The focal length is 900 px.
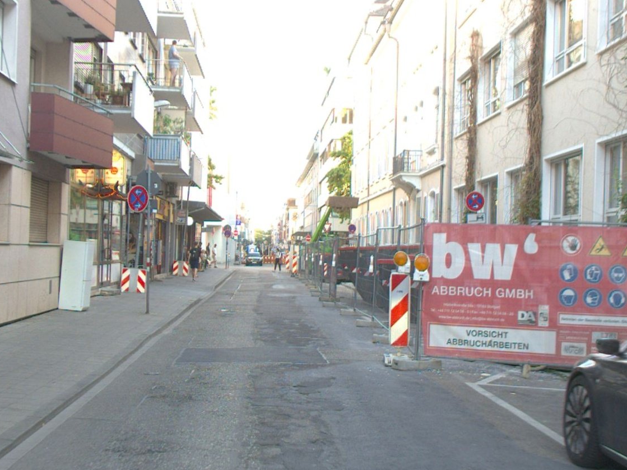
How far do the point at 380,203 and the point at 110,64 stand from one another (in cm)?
2969

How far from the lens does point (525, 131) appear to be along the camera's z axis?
25202 millimetres

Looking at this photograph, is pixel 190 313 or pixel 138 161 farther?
pixel 138 161

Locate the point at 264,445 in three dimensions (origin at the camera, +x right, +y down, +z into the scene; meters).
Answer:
(-0.40, 1.64, 7.33)

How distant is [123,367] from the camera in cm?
1245

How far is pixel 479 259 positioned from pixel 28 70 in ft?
30.4

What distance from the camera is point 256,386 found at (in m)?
10.7

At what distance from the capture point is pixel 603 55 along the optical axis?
19.5 metres

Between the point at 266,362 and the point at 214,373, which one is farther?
the point at 266,362

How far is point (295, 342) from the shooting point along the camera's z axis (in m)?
16.0

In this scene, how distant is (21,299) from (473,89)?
18.9 m

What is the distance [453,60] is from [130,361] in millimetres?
24574

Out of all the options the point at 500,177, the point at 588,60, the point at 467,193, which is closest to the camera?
the point at 588,60

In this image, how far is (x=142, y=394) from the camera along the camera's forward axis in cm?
1007

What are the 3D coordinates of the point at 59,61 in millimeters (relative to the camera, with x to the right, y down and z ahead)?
(-5794, -3773, 20459)

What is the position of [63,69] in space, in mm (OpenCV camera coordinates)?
(-5698, -3601, 20466)

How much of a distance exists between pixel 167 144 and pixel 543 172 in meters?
16.5

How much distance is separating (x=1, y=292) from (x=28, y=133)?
10.1ft

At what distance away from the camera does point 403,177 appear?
40.0 meters

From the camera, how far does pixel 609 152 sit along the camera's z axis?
770 inches

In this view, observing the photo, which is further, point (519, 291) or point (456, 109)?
point (456, 109)

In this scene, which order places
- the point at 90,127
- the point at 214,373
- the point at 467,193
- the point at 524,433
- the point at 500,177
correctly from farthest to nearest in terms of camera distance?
the point at 467,193, the point at 500,177, the point at 90,127, the point at 214,373, the point at 524,433

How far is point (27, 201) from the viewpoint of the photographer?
665 inches
